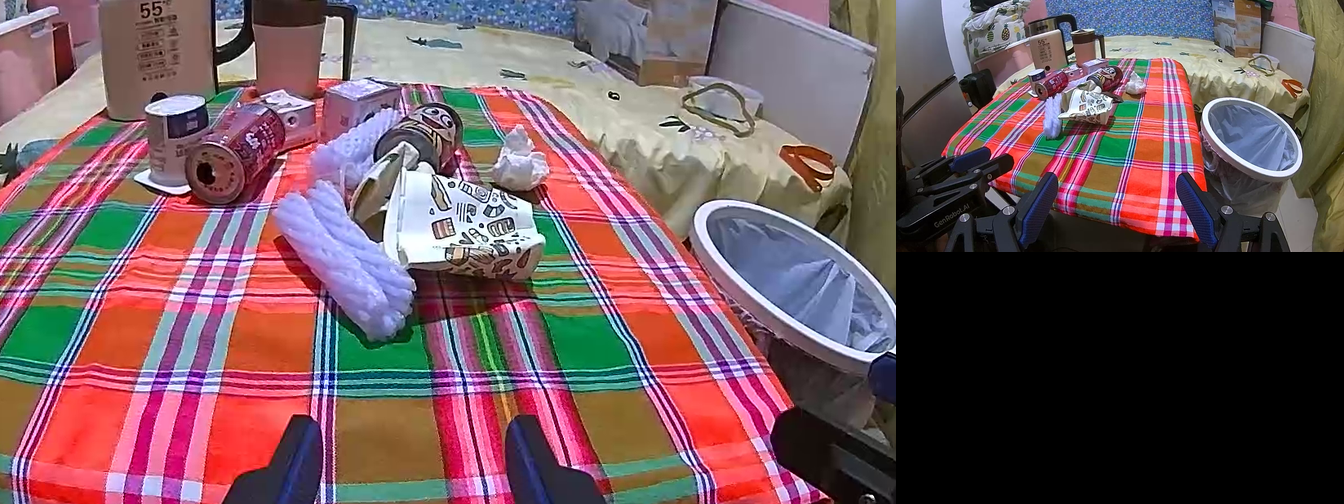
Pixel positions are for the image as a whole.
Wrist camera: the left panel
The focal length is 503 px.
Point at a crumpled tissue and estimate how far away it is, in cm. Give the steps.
Location: (520, 161)
Opposite edges: (499, 152), (548, 172)
Apparent span = sqrt((548 - 499)^2 + (172 - 152)^2) = 53 px
Actual span ≈ 4.0 cm
Depth = focal length * actual span / apparent span = 503 * 4.0 / 53 = 38.0 cm
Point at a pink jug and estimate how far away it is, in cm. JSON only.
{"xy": [293, 39], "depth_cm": 48.2}
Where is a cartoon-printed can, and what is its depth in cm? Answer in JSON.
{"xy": [424, 136], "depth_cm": 34.3}
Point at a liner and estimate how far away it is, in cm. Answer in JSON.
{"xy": [799, 275], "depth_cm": 42.3}
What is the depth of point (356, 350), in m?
0.233
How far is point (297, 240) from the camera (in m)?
0.263
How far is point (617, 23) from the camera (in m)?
1.298
